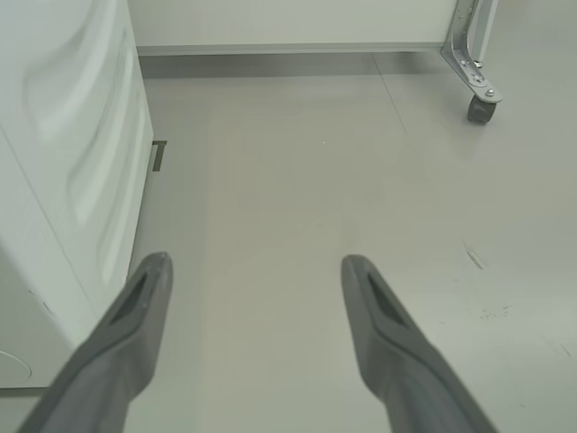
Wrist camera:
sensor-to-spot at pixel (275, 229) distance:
601 mm
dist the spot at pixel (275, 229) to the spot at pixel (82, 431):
544 mm
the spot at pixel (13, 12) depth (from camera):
254 mm
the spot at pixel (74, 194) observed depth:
349 mm
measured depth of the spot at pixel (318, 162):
708 mm
